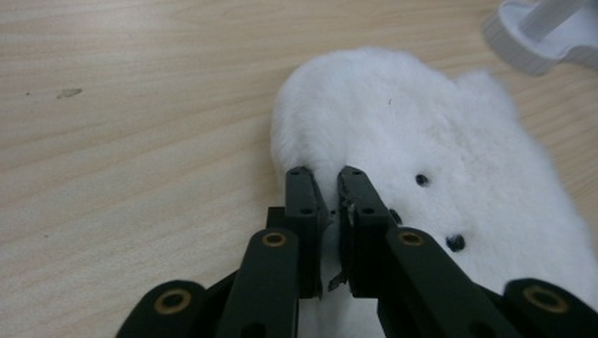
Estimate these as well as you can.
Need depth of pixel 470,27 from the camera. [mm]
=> I'd say 219 mm.
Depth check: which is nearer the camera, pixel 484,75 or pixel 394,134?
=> Looks like pixel 394,134.
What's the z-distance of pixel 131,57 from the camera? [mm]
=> Looks like 133 mm.
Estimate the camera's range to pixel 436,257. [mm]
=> Roughly 63 mm.
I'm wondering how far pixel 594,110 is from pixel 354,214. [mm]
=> Somewhere around 249 mm.
